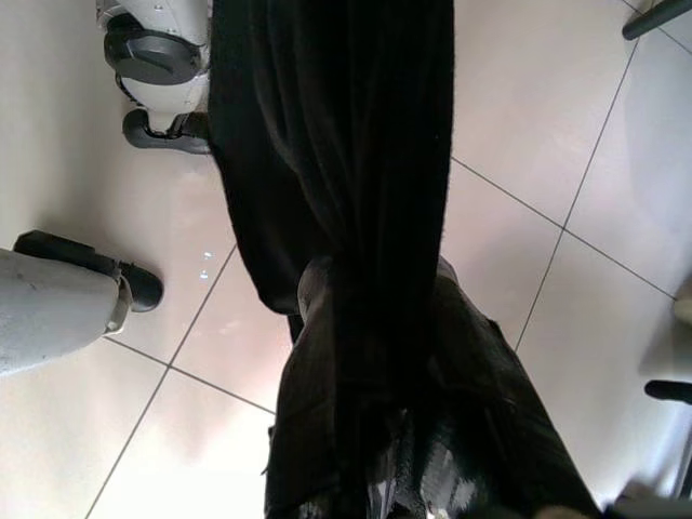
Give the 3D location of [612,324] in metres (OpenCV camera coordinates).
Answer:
(0.555, 0.149, 0.861)

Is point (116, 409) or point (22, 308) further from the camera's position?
point (116, 409)

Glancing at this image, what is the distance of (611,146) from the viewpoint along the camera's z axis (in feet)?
2.849

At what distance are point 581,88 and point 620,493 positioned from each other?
829 mm

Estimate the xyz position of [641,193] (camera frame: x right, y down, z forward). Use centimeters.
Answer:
(62.8, -12.3, 87.9)

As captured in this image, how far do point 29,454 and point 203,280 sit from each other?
37.2 cm

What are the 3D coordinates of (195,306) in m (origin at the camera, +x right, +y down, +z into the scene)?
(-0.248, 0.093, 0.729)

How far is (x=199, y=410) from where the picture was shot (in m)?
0.710

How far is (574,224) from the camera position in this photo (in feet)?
2.784

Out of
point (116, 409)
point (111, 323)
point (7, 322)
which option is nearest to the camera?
point (7, 322)

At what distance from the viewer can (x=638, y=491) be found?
2.832ft

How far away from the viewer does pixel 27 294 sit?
280 millimetres

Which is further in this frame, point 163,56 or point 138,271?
point 138,271

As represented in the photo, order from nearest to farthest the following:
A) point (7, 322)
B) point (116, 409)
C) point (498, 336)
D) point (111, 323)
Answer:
point (498, 336) < point (7, 322) < point (111, 323) < point (116, 409)

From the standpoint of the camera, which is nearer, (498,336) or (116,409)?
(498,336)

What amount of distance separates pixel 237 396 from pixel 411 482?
0.720 metres

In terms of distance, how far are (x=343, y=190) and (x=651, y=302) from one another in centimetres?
104.1

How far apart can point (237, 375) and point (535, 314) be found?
1.880 ft

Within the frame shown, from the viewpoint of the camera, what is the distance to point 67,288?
1.055ft

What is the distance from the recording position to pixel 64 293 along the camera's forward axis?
0.315 m

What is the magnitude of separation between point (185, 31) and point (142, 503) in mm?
716

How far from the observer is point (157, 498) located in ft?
2.298

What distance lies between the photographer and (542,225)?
83.6 centimetres
